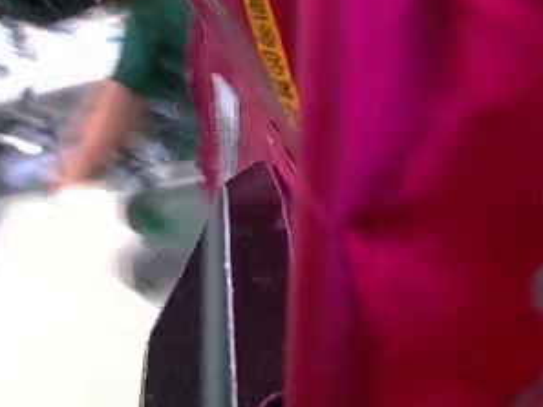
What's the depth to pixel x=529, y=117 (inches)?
1.7
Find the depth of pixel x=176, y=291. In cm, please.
7.7
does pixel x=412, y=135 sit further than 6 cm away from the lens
no
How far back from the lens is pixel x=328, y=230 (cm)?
4.7
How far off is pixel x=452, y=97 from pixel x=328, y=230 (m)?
0.012
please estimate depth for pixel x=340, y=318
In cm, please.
4.9
